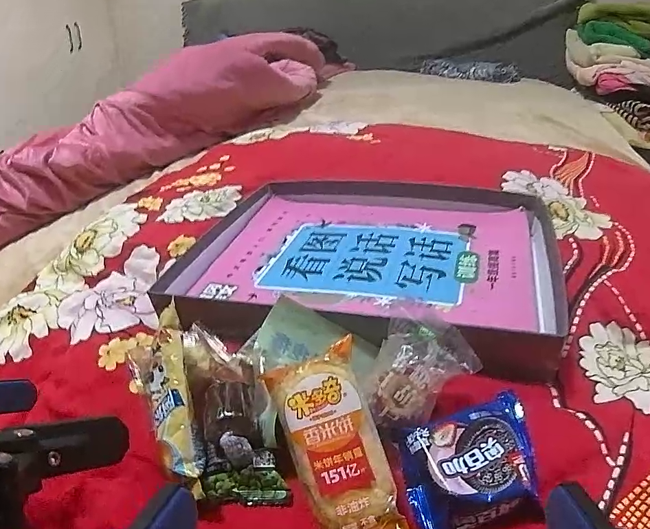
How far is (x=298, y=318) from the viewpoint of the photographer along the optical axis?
0.263 m

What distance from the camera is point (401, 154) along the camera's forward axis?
2.028ft

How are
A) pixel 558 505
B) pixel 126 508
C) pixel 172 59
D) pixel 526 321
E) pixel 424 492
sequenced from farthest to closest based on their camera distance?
pixel 172 59 > pixel 526 321 > pixel 126 508 > pixel 424 492 > pixel 558 505

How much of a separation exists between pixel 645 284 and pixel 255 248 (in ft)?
1.187

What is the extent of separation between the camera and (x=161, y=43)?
2400 mm

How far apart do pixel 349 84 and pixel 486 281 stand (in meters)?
1.392

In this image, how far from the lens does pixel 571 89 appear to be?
167.3 cm

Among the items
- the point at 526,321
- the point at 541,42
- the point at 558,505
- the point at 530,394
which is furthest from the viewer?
the point at 541,42

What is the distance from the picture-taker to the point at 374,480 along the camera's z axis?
16.5 centimetres

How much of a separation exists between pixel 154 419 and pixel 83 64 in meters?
3.042

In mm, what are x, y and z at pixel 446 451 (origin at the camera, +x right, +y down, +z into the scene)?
(56, 85, 175)

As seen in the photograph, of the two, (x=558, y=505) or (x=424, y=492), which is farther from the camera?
(x=424, y=492)

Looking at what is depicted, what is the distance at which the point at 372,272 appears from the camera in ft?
1.143

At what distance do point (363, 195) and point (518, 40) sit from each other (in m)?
1.858

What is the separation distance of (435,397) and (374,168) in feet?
1.377

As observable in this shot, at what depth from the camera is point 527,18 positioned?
5.454ft

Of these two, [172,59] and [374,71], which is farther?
[374,71]

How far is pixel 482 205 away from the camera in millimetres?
418

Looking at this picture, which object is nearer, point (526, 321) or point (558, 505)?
point (558, 505)

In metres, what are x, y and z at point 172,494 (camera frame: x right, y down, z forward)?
(-0.043, 0.058, 0.095)

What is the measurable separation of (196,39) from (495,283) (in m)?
2.569

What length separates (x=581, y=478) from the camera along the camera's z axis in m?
0.166

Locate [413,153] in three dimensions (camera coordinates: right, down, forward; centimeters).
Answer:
(13.0, -17.5, 62.4)
